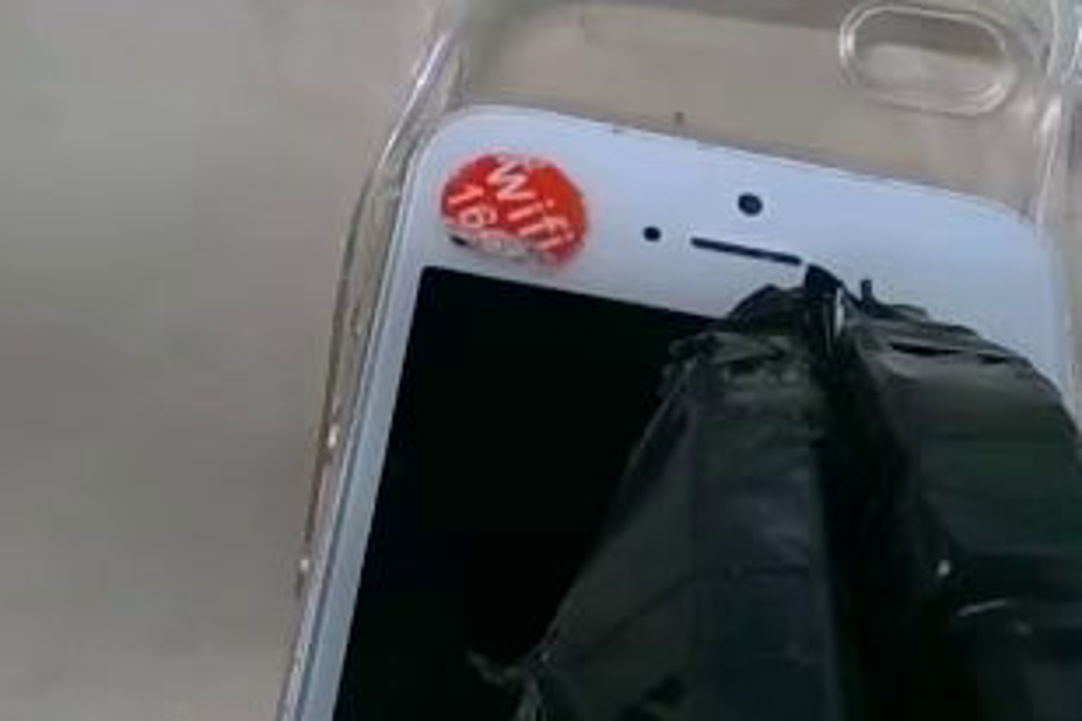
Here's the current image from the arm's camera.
Input: What's the small red sticker's width?
Output: 0.011 meters
Input: Could you estimate how far the phone is from the camera?
(A) 0.071 meters
(B) 0.103 meters
(C) 0.049 meters
(D) 0.034 meters
Output: B
